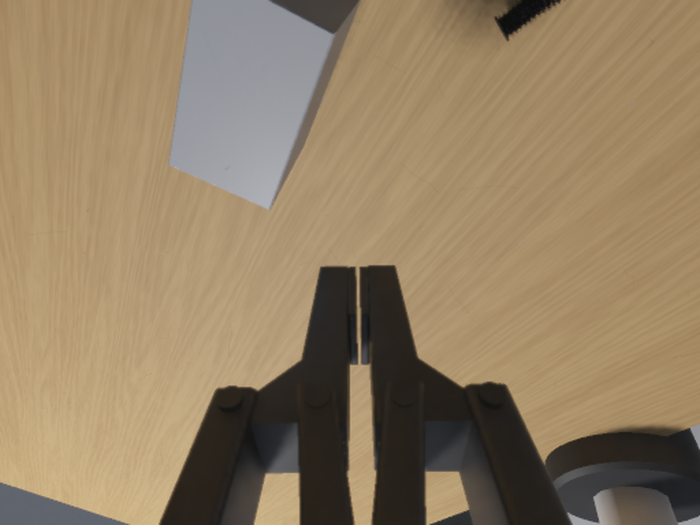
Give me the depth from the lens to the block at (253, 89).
0.104 metres
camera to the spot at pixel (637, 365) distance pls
0.209 metres
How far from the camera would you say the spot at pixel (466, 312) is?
0.204 metres
